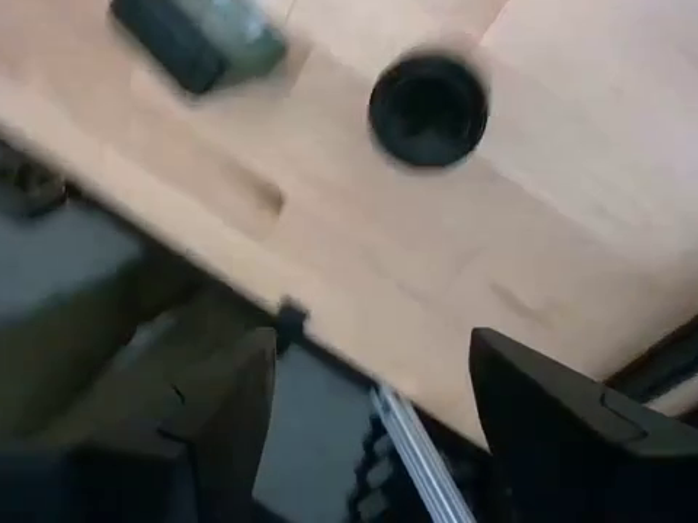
**Question:** whether the point at (306, 93) is farther from the viewer than the black-capped jar at (426, 108)
**Answer:** yes

**Question:** Is the point at (348, 346) at a shallower depth than the point at (412, 73)?
**Answer:** no

**Question:** distance camera the point at (447, 177)
(in cm)
**Answer:** 28.8

**Question:** How far into the scene is the point at (618, 379), counting from the camera? (in cm)
**Answer:** 31.8

**Question:** How far away from the viewer does the point at (249, 237) sit? (in cm)
**Answer:** 34.6

**Question:** Looking at this photo, what's the depth of the point at (672, 53)? (in cm)
**Answer:** 23.1

